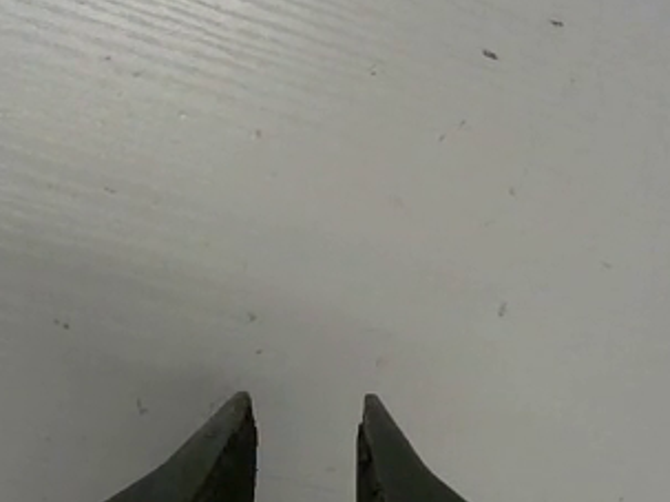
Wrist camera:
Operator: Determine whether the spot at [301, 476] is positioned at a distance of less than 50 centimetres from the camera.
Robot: yes
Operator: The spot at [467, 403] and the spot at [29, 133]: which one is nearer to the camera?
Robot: the spot at [29, 133]
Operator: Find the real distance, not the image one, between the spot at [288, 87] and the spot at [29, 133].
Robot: ~6.7 centimetres
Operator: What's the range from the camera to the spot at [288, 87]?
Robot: ~23.4 centimetres
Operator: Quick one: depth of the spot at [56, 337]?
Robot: ~22.9 centimetres
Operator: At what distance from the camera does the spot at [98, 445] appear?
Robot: ~23.6 centimetres
